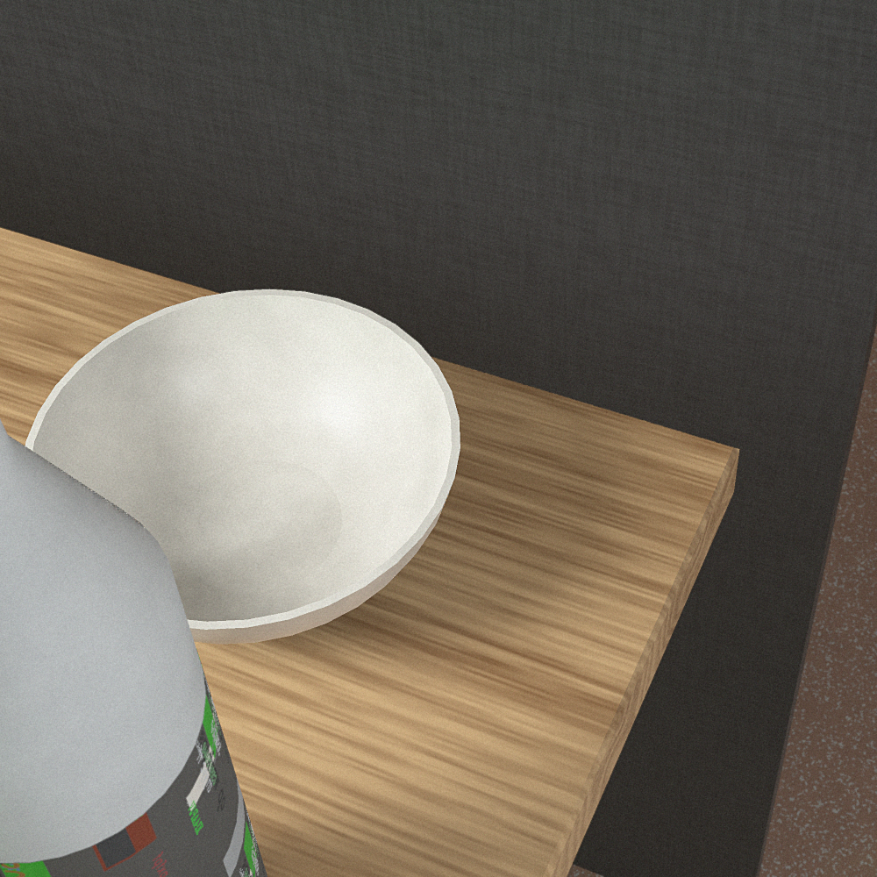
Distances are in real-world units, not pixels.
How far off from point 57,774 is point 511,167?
61.0 centimetres

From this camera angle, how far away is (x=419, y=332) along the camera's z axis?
102.9cm

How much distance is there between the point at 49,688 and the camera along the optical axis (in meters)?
0.323

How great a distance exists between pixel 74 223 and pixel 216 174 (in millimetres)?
151

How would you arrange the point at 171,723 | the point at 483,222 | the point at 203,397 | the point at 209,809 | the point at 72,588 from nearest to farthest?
1. the point at 72,588
2. the point at 171,723
3. the point at 209,809
4. the point at 203,397
5. the point at 483,222

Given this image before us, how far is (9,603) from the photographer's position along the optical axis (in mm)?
313

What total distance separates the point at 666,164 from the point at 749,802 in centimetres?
62.9

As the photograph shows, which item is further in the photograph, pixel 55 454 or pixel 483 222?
pixel 483 222

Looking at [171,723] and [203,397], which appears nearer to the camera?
[171,723]

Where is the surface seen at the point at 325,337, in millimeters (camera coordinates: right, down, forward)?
(-42, -38, 612)

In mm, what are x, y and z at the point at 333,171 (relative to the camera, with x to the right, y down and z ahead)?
(-62, -157, 954)

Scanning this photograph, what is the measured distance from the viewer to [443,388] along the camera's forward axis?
1.880 feet

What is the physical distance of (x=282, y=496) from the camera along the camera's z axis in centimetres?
60.4

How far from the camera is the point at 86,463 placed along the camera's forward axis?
59.2cm

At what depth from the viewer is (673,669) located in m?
1.188

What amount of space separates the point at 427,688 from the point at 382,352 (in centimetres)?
12.8

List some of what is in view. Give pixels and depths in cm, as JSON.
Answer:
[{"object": "bowl", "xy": [262, 452], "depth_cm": 61.8}]

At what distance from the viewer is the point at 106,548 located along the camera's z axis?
334mm
